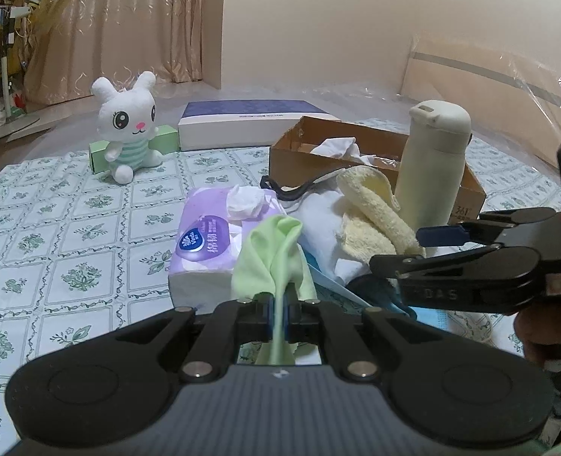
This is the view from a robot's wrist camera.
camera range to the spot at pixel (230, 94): 110.9 centimeters
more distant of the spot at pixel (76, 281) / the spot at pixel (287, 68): The spot at pixel (287, 68)
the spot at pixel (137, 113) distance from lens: 38.6 centimeters
